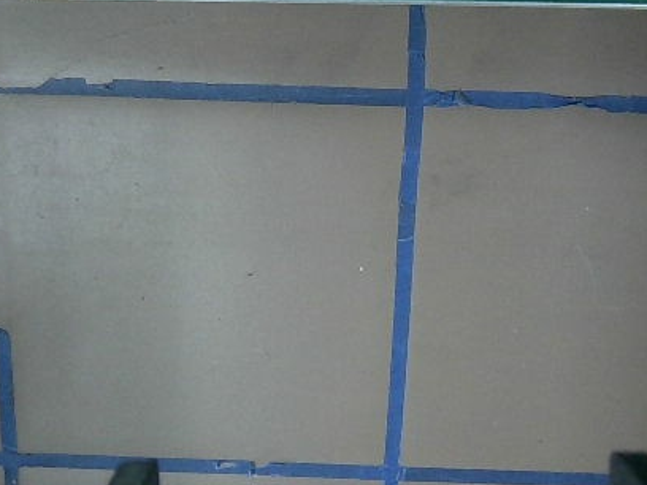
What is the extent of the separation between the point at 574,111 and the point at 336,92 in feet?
0.452

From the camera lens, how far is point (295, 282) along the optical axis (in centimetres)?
45.1

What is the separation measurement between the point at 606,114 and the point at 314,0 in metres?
0.191

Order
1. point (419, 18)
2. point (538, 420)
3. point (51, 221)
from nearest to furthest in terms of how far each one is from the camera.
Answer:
point (419, 18)
point (51, 221)
point (538, 420)

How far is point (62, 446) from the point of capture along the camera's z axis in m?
0.480

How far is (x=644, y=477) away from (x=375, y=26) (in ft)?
1.061

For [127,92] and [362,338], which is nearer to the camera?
[127,92]

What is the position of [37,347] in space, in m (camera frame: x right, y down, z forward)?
(-0.178, 0.065, 0.463)

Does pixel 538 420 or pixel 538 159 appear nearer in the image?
pixel 538 159

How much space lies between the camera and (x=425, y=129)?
0.426 m

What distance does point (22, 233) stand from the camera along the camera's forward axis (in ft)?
1.458

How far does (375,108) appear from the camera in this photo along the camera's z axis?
1.388 feet

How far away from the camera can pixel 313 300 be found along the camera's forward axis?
0.454 metres

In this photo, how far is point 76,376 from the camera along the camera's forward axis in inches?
18.42

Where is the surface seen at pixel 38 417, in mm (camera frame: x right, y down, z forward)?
(-181, 111, 475)

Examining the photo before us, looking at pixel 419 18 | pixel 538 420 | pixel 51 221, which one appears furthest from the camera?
pixel 538 420

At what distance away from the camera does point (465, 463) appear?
480mm

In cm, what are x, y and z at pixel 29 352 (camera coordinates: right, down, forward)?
(-18.3, 6.9, 46.4)

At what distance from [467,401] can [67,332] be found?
25.3cm

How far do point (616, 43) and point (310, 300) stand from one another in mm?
232

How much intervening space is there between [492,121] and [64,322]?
28.6 centimetres

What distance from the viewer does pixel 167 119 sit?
0.426 metres

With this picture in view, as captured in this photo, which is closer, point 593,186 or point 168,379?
point 593,186
